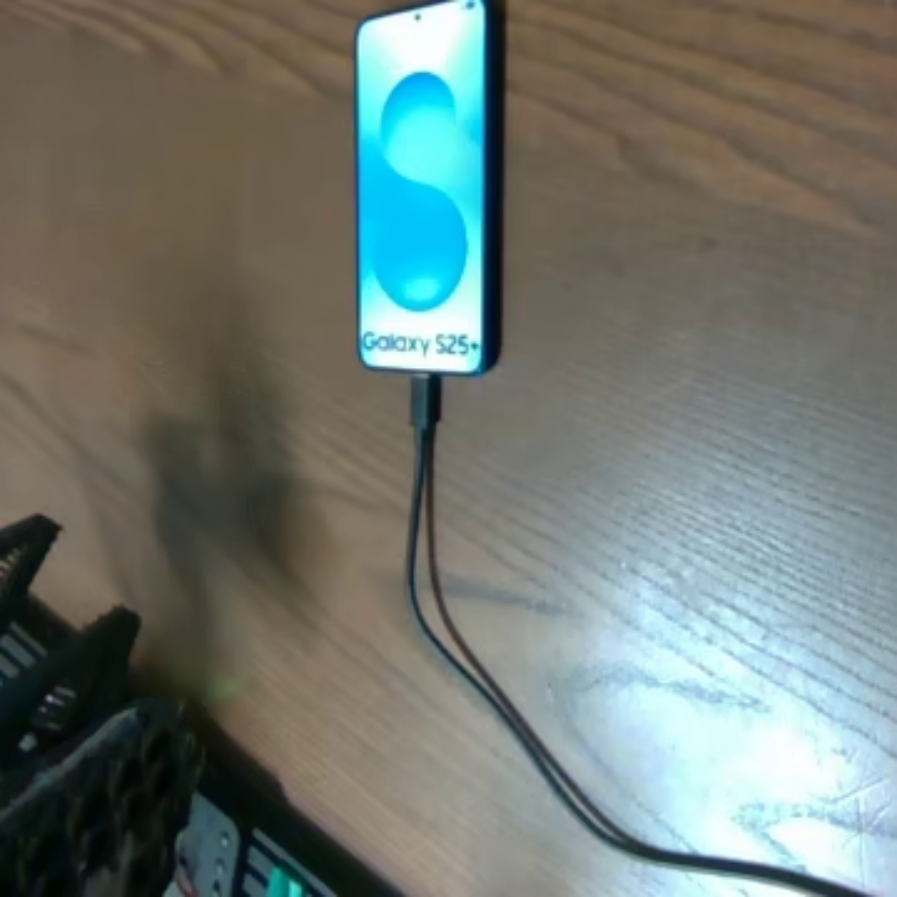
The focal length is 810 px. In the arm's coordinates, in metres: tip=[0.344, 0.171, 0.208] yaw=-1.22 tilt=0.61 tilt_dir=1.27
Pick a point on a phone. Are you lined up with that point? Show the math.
Phone: at (429, 48)
Where the gripper would land if lowered vertically: (860, 503)
Gap right in the picture ≈ -0.176 m
Gap up in the picture ≈ 0.183 m
Picture right, in the arm's axes = (cos(yaw), sin(yaw)) = (cos(-1.22), sin(-1.22)) = (0.344, -0.939)
Picture up, in the arm's axes = (-sin(yaw), cos(yaw)) = (0.939, 0.344)
Move = gap right × picture right + gap up × picture up = -0.176 × (0.344, -0.939) + 0.183 × (0.939, 0.344) = (0.111, 0.228) m
Target = tip + move = (0.344, 0.171) + (0.111, 0.228) = (0.455, 0.399) m
Distance to move = √(0.111² + 0.228²) = 0.254 m
Lined up (within 0.02 m)? 0.254 ≥ 0.02, so no
